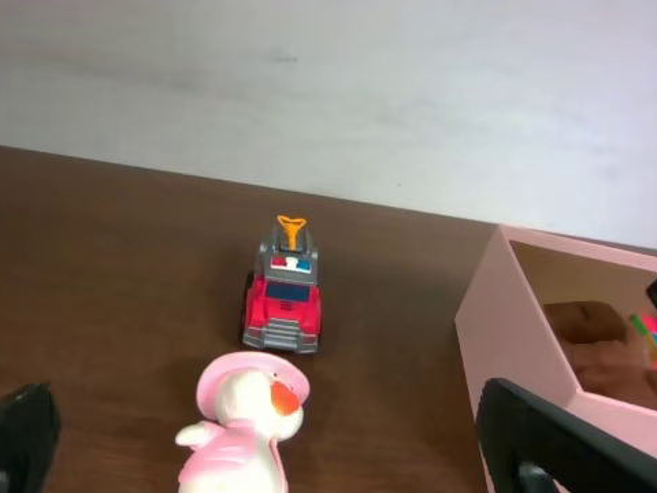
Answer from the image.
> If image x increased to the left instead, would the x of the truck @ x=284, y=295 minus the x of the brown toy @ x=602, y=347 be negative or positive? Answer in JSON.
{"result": "positive"}
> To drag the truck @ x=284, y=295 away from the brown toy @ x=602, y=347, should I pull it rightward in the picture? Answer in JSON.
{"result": "no"}
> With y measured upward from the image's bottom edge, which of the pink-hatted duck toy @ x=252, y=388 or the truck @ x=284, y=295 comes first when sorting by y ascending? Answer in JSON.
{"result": "the pink-hatted duck toy"}
